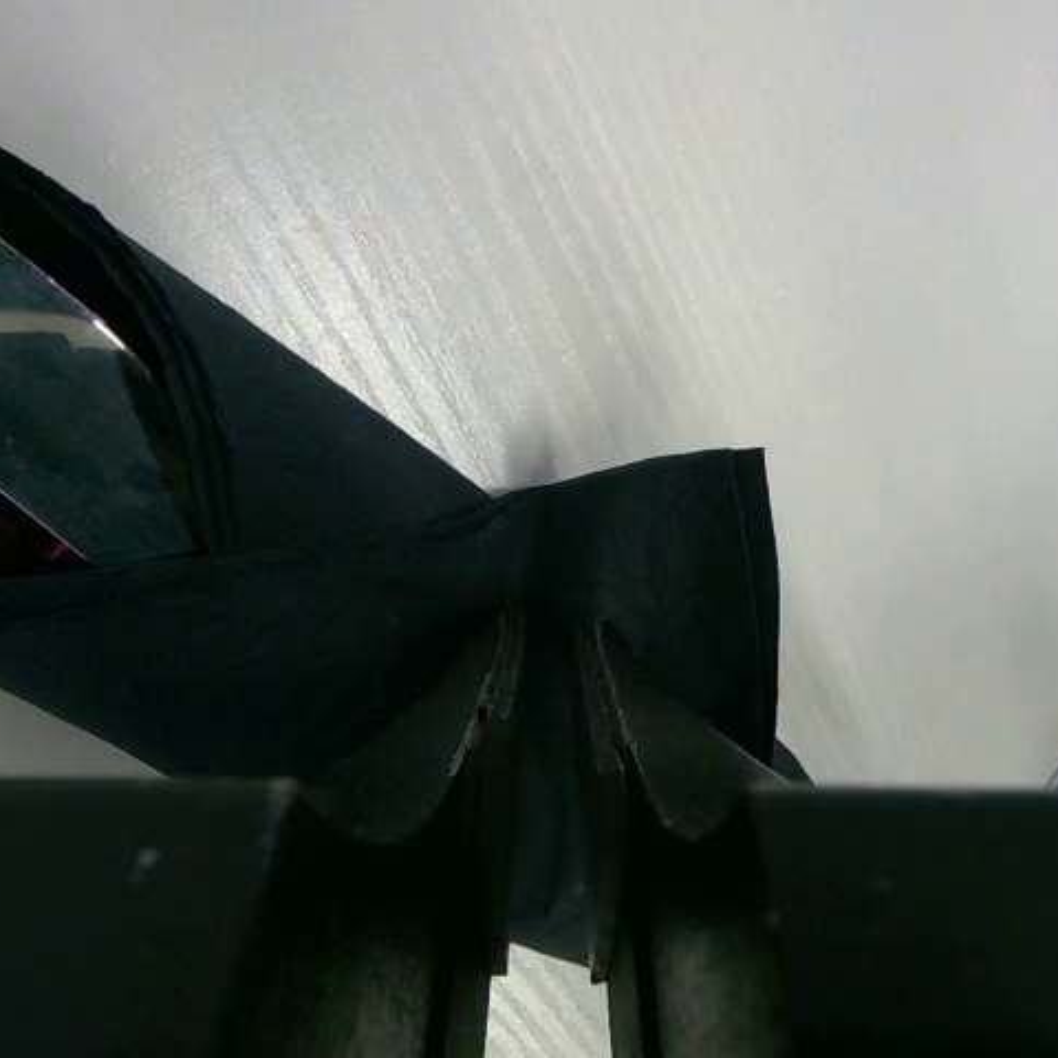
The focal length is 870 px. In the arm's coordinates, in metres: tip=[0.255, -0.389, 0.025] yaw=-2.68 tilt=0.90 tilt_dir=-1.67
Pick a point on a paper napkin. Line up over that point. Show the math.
Paper napkin: at (300, 594)
Where the gripper would land: (544, 639)
Offset right in the image ~ -0.043 m
Offset up in the image ~ 0.013 m
Image right, in the arm's axes = (cos(yaw), sin(yaw)) = (cos(-2.68), sin(-2.68)) = (-0.895, -0.445)
Image up, in the arm's axes = (-sin(yaw), cos(yaw)) = (0.445, -0.895)
Move = offset right * image right + offset up * image up = -0.043 * (-0.895, -0.445) + 0.013 * (0.445, -0.895) = (0.044, 0.007) m
Target = tip + move = (0.255, -0.389) + (0.044, 0.007) = (0.299, -0.382) m
Distance to move = sqrt(0.044**2 + 0.007**2) = 0.045 m
Lined up to begin with (within 0.02 m)? 0.045 >= 0.02, so no
